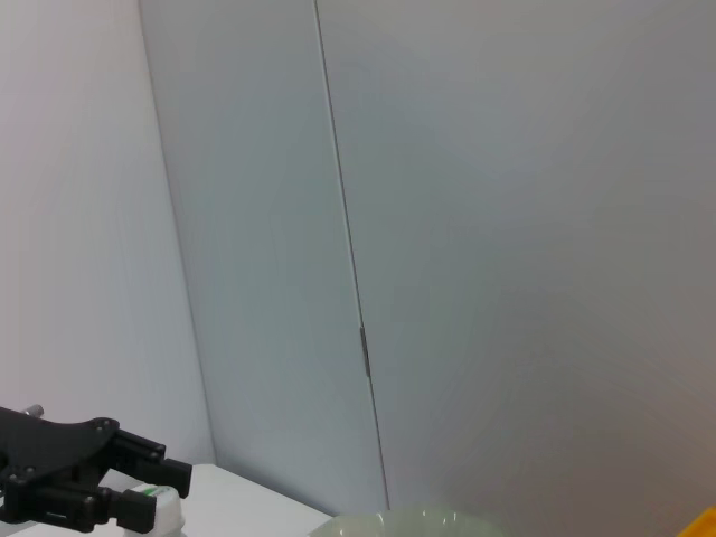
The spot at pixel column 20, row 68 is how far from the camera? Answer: Roughly 795 mm from the viewpoint.
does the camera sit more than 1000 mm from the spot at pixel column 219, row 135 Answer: No.
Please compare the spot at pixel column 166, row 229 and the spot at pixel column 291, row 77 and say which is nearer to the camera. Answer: Closer: the spot at pixel column 291, row 77
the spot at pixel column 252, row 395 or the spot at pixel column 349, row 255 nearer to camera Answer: The spot at pixel column 349, row 255 sits closer.
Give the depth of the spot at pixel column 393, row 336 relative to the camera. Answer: About 593 mm.
